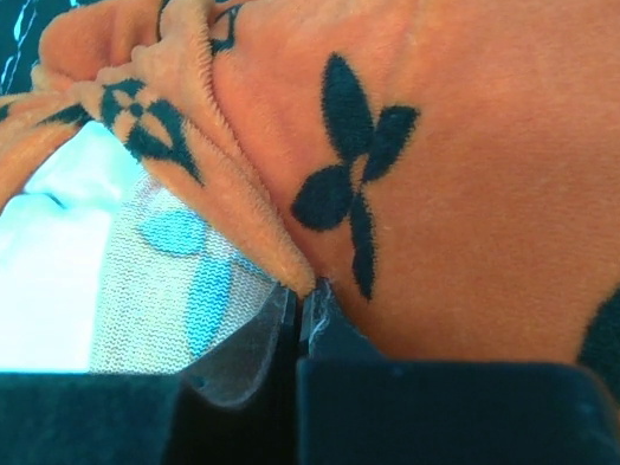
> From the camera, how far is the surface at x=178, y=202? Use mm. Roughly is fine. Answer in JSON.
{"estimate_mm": 148}
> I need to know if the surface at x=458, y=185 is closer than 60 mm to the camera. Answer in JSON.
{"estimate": false}
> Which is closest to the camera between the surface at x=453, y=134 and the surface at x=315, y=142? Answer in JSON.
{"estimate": "surface at x=453, y=134"}
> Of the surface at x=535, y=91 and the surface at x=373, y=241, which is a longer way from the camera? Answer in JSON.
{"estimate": "surface at x=373, y=241"}
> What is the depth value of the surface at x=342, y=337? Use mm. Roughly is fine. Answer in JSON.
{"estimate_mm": 94}
